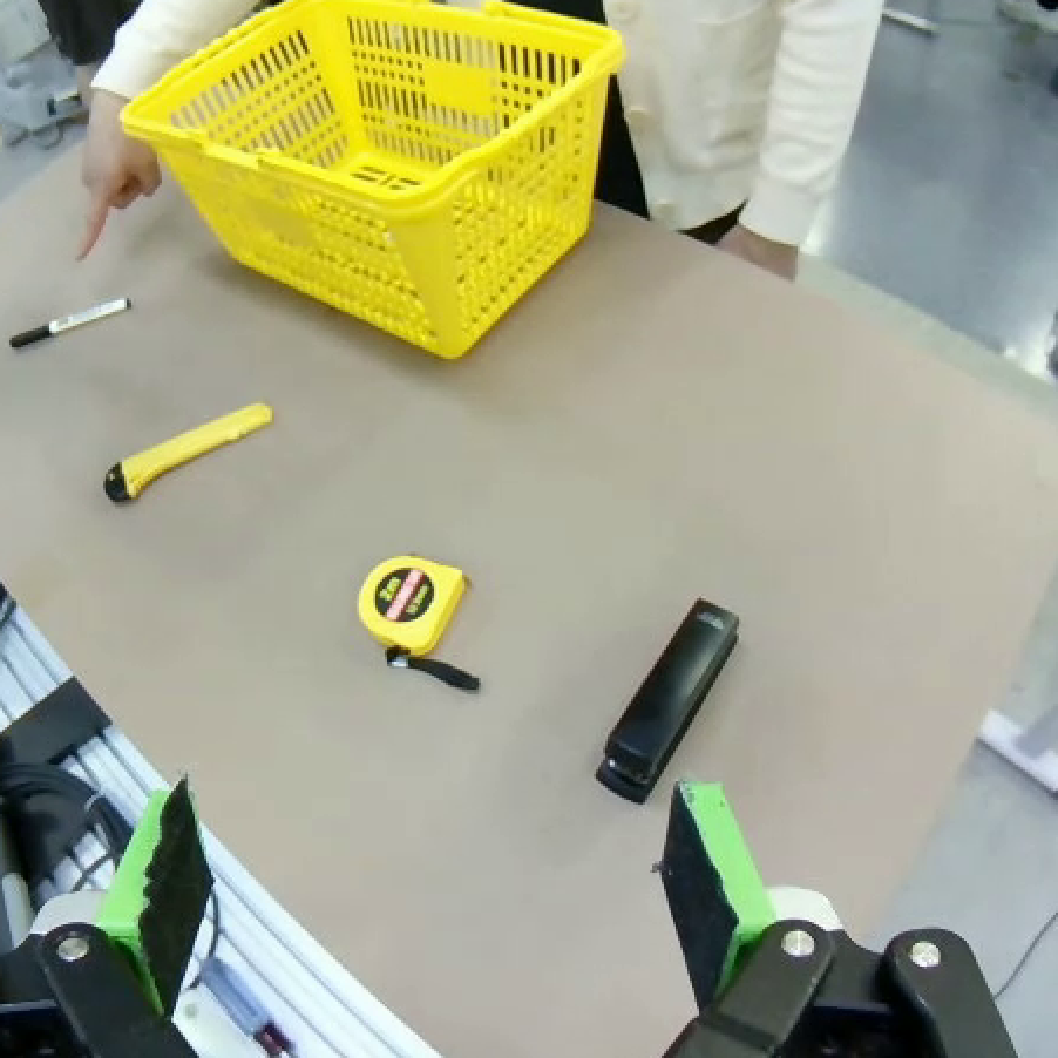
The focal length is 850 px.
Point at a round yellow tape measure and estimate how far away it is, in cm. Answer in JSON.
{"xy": [411, 594], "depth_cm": 53.0}
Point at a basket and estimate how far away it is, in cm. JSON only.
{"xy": [385, 148], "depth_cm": 79.1}
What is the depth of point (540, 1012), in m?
0.41
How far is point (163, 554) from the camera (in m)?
0.61
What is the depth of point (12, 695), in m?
0.75
